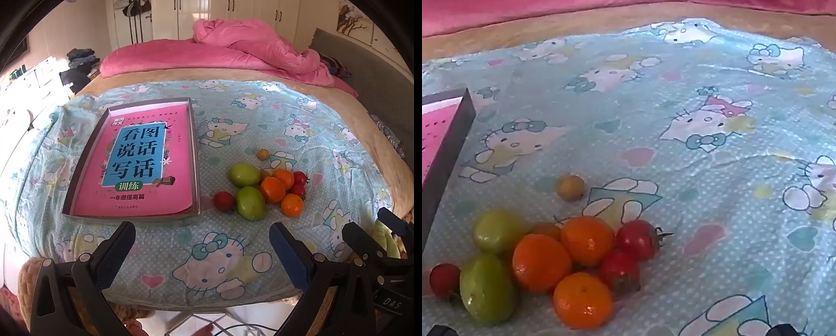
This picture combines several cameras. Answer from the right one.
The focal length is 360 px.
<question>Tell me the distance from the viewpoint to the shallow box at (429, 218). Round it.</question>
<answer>0.30 m</answer>
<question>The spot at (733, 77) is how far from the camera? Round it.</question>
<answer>0.47 m</answer>
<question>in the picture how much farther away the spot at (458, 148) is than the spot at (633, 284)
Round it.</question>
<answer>0.13 m</answer>
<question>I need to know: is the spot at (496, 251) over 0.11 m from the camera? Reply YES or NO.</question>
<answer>YES</answer>
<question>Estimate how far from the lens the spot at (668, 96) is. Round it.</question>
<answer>0.44 m</answer>
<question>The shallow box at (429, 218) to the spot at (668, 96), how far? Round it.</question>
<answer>0.30 m</answer>
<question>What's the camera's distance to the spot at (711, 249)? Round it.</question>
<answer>0.26 m</answer>
